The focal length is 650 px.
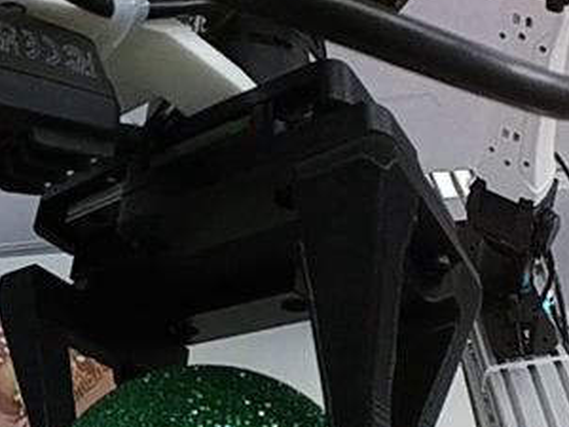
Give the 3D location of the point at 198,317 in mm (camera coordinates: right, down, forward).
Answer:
(-25, 30, 182)

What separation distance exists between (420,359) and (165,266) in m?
0.069

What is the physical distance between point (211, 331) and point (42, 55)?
4.14 inches

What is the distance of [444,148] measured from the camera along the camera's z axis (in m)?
0.796

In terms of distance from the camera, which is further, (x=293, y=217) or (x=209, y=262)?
(x=209, y=262)

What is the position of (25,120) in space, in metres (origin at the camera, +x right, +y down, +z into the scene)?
(-0.043, -0.017, 0.103)

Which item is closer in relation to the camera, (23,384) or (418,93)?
(23,384)

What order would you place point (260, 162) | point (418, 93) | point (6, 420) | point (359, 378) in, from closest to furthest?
point (359, 378), point (260, 162), point (6, 420), point (418, 93)

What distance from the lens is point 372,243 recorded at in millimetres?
116

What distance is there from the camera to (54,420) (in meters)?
0.148

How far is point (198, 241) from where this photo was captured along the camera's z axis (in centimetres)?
15.4

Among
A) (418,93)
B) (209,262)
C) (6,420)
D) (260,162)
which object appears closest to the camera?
(260,162)

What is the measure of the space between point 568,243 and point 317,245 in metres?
0.698

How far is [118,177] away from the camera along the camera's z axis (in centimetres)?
16.6

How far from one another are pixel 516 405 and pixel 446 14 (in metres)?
0.406

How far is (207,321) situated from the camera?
183 millimetres

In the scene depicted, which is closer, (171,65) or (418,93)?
(171,65)

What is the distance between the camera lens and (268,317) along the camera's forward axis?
179mm

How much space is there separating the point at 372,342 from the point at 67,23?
0.081 m

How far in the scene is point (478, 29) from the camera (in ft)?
2.245

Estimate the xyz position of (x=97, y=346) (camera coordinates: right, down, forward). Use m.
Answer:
(-0.050, 0.035, 0.164)

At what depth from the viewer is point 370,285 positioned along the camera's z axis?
0.114 meters
